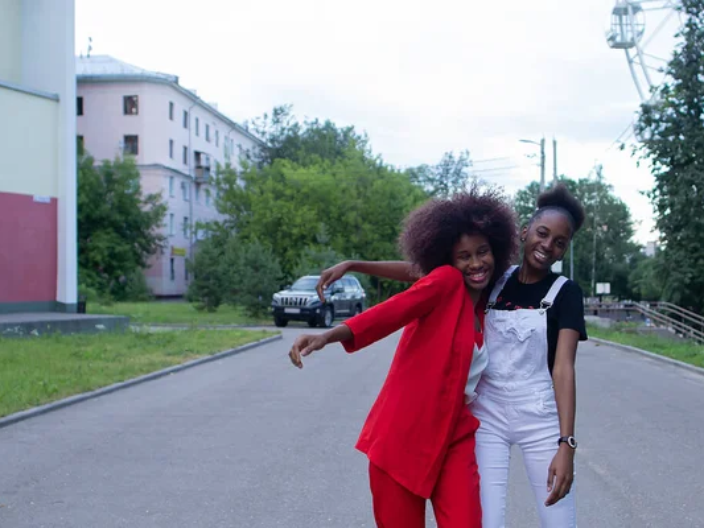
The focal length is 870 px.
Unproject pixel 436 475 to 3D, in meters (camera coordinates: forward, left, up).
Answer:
(2.97, -0.29, -0.72)

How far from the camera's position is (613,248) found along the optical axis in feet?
256

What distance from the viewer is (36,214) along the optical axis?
73.0ft

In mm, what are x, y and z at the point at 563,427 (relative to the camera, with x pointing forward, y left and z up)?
(3102, -752, -581)

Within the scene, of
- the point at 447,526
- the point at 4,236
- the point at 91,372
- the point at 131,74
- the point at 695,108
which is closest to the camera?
the point at 447,526

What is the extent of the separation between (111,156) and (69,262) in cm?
3652

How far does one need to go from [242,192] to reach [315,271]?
17.1m

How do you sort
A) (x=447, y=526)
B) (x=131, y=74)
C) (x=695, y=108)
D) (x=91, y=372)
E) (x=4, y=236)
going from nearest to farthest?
(x=447, y=526) → (x=91, y=372) → (x=4, y=236) → (x=695, y=108) → (x=131, y=74)

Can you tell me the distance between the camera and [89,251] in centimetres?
5018

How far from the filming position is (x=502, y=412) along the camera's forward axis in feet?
10.3

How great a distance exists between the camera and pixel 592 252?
75.7m

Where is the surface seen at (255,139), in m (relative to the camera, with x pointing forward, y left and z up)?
(73.74, 8.16, 10.57)

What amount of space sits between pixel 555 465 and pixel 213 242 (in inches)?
1283

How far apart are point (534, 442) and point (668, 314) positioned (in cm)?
2694

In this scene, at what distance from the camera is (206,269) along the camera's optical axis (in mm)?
33090

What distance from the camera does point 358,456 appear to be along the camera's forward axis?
7.45 m

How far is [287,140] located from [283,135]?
94 centimetres

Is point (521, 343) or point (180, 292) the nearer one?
point (521, 343)

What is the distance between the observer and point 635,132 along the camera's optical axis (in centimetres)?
2791

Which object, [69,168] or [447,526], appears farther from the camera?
[69,168]

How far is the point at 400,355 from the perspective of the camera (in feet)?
9.98

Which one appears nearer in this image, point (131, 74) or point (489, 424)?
point (489, 424)

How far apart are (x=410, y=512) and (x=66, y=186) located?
21436 mm
